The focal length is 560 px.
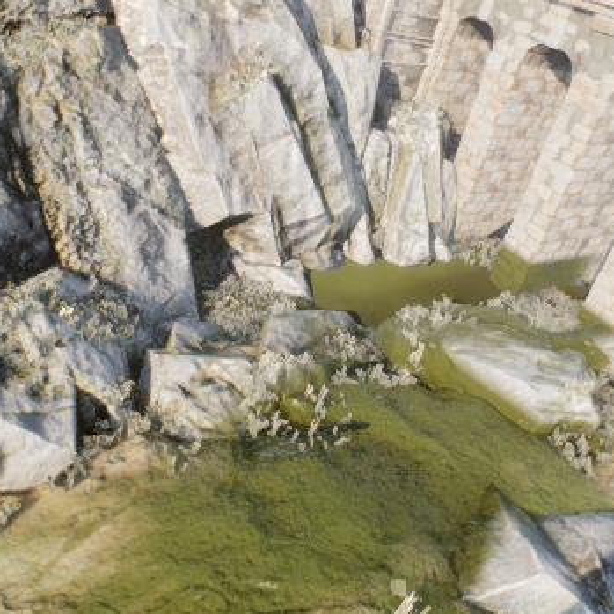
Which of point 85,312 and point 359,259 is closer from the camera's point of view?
point 85,312

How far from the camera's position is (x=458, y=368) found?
37.2 ft

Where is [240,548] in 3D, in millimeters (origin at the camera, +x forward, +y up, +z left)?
(8149, -3112, 829)

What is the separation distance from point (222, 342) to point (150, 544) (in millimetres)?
4993

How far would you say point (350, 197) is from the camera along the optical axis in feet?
50.3

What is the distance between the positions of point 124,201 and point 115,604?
7658 millimetres

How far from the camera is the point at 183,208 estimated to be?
536 inches

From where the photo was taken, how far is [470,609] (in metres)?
7.65

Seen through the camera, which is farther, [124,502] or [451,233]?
[451,233]

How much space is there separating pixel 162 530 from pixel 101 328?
157 inches

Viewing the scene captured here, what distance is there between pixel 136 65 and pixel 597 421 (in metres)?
12.4

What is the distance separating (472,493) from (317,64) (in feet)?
34.4

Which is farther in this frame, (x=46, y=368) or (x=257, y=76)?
(x=257, y=76)

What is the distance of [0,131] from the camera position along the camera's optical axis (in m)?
10.8

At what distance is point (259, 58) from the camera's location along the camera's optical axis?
1316 centimetres

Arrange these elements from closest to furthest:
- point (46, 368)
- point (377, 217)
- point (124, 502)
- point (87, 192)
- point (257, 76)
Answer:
point (124, 502) → point (46, 368) → point (87, 192) → point (257, 76) → point (377, 217)

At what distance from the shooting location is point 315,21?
1507 cm

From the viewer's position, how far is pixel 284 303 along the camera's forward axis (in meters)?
13.9

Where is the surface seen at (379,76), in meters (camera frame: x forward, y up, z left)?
(15.83, 6.90, -2.17)

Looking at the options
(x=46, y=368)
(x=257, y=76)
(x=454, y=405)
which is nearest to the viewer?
(x=46, y=368)

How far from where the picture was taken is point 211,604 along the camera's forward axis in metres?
7.68

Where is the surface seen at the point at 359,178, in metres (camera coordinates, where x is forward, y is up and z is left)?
(16.25, 3.87, -1.60)

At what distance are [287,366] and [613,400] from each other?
692 cm
